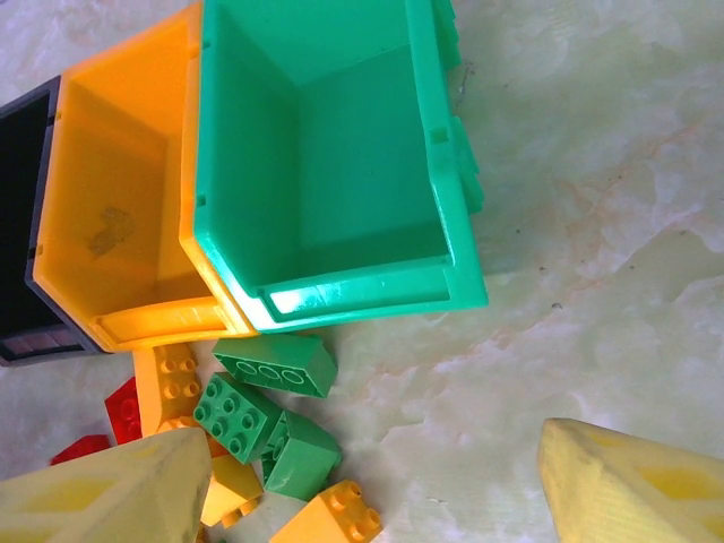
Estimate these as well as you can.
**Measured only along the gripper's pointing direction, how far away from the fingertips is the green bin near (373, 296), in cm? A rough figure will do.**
12

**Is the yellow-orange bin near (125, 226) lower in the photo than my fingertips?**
no

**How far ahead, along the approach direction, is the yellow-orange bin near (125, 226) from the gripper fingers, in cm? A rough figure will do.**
21

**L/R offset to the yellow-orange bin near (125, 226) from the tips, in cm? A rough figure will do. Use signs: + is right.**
-16

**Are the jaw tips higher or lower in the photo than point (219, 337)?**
lower

